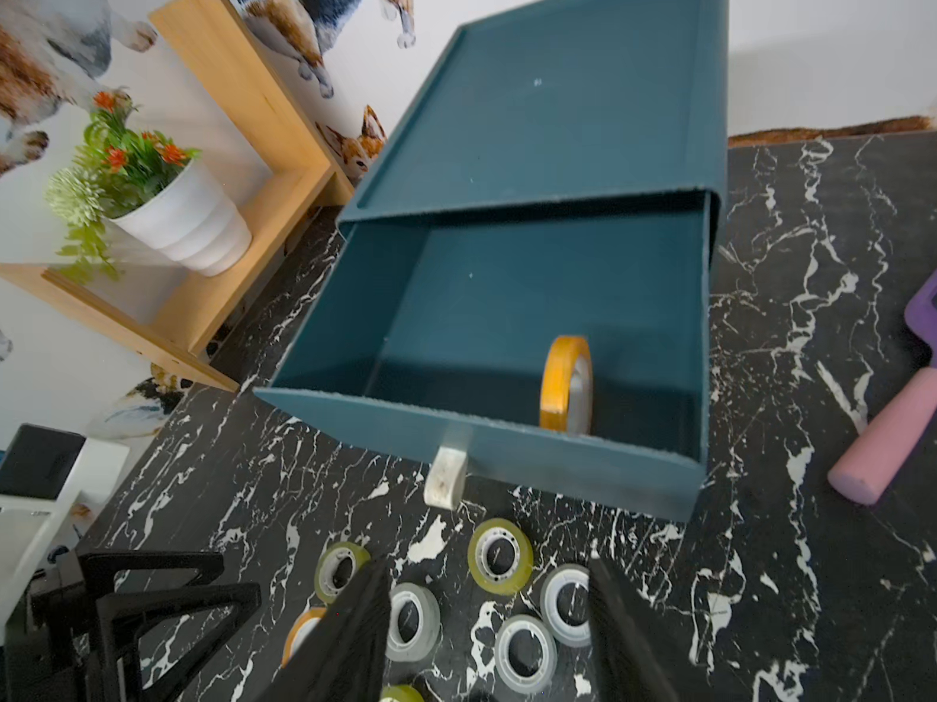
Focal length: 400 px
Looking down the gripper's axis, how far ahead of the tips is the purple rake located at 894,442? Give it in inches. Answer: 5.5in
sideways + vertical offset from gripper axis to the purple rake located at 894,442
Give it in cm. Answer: 25.5cm to the right / 7.1cm down
